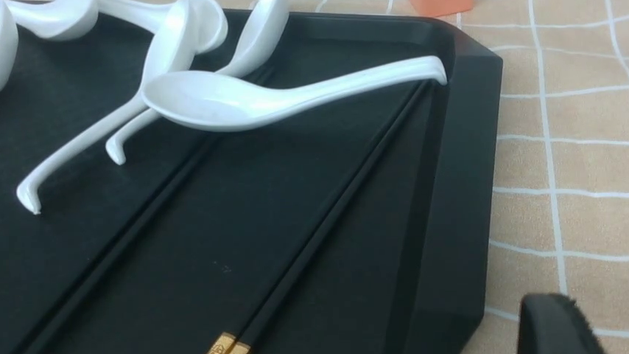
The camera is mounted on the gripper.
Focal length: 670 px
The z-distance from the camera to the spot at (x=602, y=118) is 0.344 m.
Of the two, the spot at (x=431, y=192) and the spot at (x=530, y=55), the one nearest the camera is the spot at (x=431, y=192).
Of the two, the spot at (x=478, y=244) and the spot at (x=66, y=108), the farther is the spot at (x=66, y=108).
